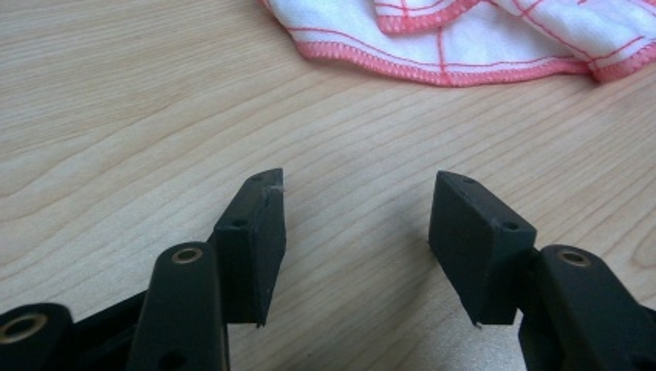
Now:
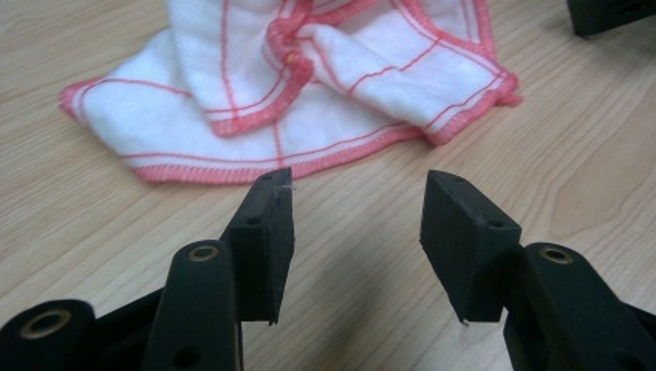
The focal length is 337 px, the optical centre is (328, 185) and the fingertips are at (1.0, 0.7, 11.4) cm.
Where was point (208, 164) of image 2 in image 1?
[375, 53]
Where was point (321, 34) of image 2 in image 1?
out of view
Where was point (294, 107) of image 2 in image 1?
[461, 19]
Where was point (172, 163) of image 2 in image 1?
[345, 42]
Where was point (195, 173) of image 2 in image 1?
[365, 58]
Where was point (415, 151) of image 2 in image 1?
[578, 85]
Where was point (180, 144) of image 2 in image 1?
[352, 28]
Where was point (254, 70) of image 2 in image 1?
out of view
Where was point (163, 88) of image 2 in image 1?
out of view
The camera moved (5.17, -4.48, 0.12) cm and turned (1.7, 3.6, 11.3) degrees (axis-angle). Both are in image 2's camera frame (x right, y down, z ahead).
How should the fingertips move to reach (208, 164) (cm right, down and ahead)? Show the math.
In image 1: (375, 53)
Lens distortion: small
With the camera's turn undone = (375, 53) rotated by (-1.7, -3.6, -11.3) degrees = (328, 60)
Shift in x = 328 - 208 = 120 px
Pixels from centre = 328 - 328 = 0 px
Depth = (focal length · move right - pixels from centre · move ahead) / shift = (337 · 5.17 - 0 · 0.12) / 120 = (1742.29 - 0) / 120 = 1742.29 / 120 = 14.5 cm
Right of the camera = (x - centre x) · depth / focal length = (208 - 328) · 14.5 / 337 = -5.2 cm
Down from the camera = (y - centre y) · depth / focal length = (164 - 185) · 14.5 / 337 = -0.9 cm
Offset = (right, down, depth) - fingertips = (-5.2, -0.9, 14.5) - (1.0, 0.7, 11.4) = (-6.2, -1.6, 3.1) cm
Between the fingers? no
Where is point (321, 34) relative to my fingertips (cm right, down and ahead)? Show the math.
In image 1: out of view, so can't triangulate
Estimated depth ≈ 15.1 cm
Right of the camera = (x - centre x) · depth / focal length = (321 - 328) · 15.1 / 337 = -0.3 cm
Down from the camera = (y - centre y) · depth / focal length = (34 - 185) · 15.1 / 337 = -6.8 cm
Offset = (right, down, depth) - fingertips = (-0.3, -6.8, 15.1) - (1.0, 0.7, 11.4) = (-1.3, -7.5, 3.7) cm
Between the fingers? no
